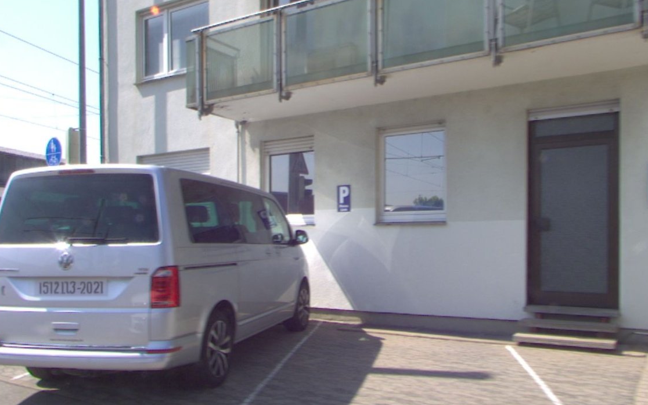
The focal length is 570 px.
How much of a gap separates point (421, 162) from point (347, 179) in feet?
3.82

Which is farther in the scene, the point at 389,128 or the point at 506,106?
the point at 389,128

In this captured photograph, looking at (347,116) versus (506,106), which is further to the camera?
(347,116)

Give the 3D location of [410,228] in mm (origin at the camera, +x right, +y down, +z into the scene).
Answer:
(1254, 365, 8260)

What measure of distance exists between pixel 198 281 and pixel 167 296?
349 mm

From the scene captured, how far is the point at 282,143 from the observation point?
31.7ft

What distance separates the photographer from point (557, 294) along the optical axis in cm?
728

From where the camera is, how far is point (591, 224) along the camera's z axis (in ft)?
23.5

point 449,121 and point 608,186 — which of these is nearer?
point 608,186

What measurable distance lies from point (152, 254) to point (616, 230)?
218 inches

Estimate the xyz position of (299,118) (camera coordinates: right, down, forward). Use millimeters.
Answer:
(-398, -1298, 9418)

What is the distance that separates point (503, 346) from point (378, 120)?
3655mm

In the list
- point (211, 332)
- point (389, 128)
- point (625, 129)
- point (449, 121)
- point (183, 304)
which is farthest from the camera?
point (389, 128)

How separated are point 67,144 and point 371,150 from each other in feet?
21.6

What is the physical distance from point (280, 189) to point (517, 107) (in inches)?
194

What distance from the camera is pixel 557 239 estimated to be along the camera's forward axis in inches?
289

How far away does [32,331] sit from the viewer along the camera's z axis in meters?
4.55

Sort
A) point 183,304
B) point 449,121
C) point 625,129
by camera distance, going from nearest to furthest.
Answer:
point 183,304 < point 625,129 < point 449,121

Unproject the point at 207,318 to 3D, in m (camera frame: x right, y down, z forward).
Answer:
(-1.01, 0.96, 4.89)

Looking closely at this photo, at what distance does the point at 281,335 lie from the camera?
7.54 m

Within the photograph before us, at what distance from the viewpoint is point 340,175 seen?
8.95 meters

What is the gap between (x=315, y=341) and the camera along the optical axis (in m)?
7.16

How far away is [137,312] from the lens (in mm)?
4399
